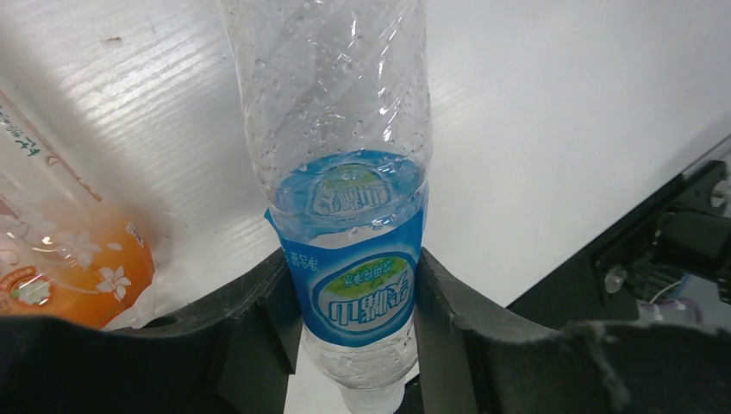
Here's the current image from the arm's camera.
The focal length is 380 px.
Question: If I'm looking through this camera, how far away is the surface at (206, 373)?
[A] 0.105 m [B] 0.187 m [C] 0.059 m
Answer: [C] 0.059 m

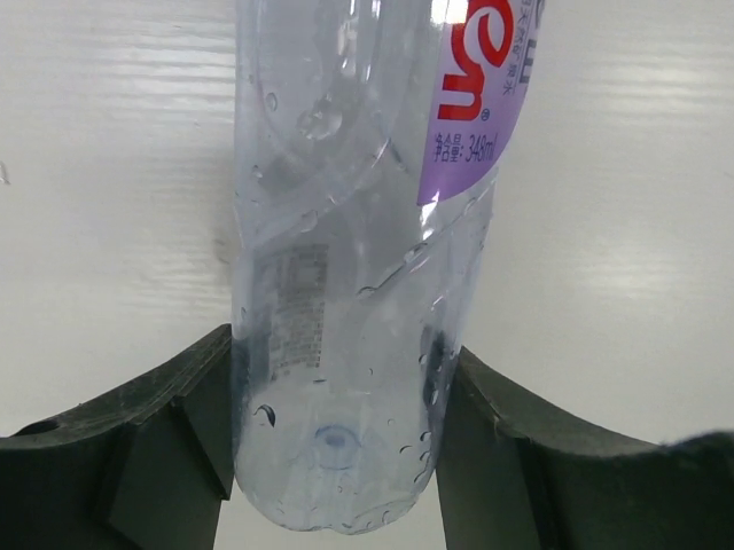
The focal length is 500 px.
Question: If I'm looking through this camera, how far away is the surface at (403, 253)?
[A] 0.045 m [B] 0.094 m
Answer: [B] 0.094 m

